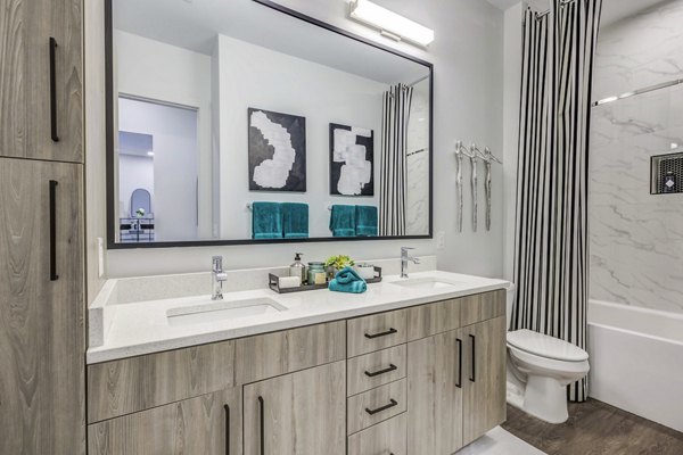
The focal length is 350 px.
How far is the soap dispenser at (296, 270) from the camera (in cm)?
159.4
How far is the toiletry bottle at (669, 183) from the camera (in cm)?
239.8
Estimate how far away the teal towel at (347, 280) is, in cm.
153.3
